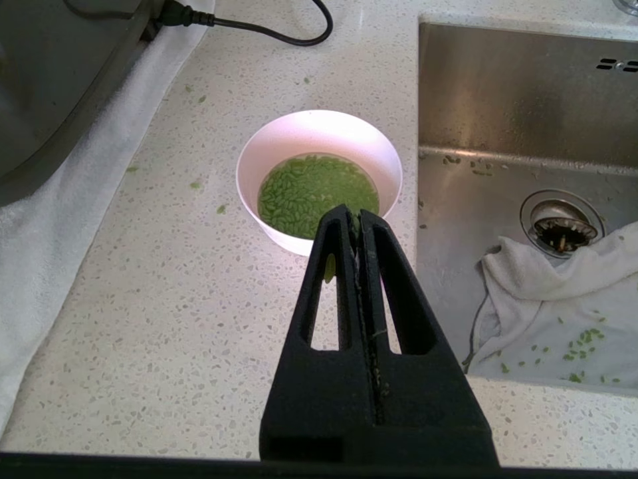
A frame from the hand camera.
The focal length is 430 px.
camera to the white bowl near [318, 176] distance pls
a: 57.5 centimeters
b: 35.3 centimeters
b
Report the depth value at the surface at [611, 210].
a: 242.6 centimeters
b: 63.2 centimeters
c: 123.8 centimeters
b
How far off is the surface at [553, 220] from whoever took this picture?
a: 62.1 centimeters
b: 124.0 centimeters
a
